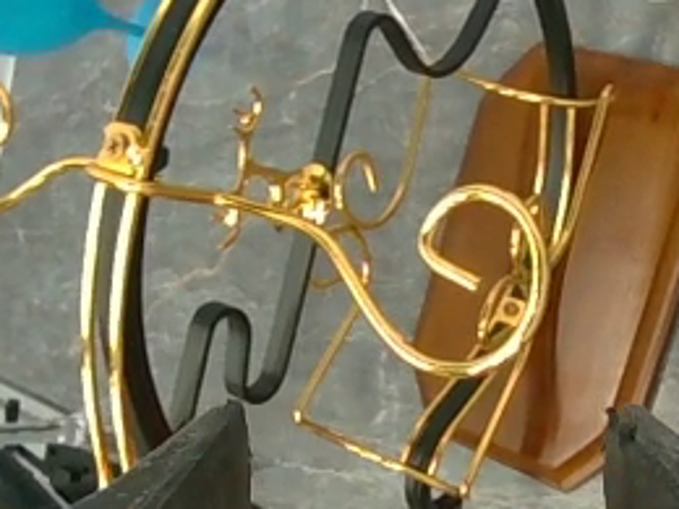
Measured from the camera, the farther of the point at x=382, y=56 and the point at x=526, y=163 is the point at x=382, y=56.
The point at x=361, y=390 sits 59.8 cm from the camera.
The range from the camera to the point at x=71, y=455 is 74.8 cm.
